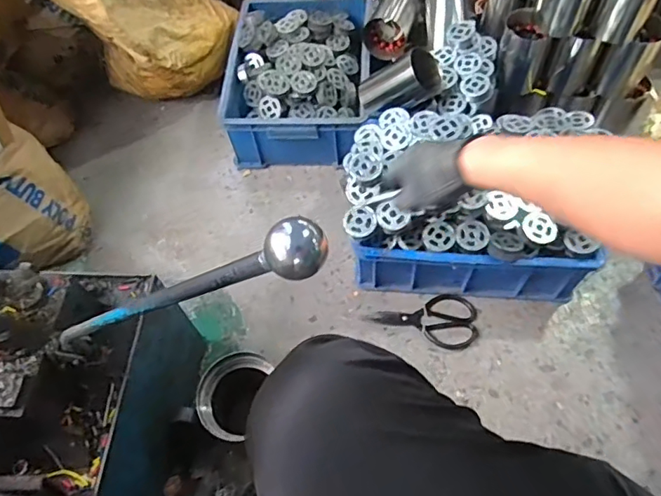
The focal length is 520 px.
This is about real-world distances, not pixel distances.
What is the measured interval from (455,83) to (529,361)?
1.721 ft

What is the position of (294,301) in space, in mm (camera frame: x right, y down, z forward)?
(-68, 100, 971)

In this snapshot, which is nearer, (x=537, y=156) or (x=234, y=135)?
(x=537, y=156)

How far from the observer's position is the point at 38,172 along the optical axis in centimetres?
96.4

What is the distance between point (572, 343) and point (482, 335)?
0.509ft

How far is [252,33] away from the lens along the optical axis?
1.13 metres

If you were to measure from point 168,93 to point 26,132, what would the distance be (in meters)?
0.31

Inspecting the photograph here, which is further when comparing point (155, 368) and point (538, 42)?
point (538, 42)

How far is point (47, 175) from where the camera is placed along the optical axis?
983mm

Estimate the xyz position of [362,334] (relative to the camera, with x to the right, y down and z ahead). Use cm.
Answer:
(5.7, 15.3, 91.8)

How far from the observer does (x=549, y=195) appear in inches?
17.67

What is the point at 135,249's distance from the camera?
107.2 centimetres

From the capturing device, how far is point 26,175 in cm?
93.6

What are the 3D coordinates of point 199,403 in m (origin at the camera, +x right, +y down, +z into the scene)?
(-0.180, 0.214, 0.718)

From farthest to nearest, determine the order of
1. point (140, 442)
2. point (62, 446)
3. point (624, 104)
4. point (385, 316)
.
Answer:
point (624, 104)
point (385, 316)
point (140, 442)
point (62, 446)

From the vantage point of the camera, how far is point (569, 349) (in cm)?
90.4

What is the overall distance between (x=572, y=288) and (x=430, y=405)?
2.176ft

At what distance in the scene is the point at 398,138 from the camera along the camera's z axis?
848mm

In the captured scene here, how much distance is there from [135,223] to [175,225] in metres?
0.09

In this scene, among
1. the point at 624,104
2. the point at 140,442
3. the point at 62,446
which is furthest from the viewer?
the point at 624,104

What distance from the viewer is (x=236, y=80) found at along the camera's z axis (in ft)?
3.62

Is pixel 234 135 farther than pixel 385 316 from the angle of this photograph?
Yes

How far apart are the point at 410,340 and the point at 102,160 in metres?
0.82
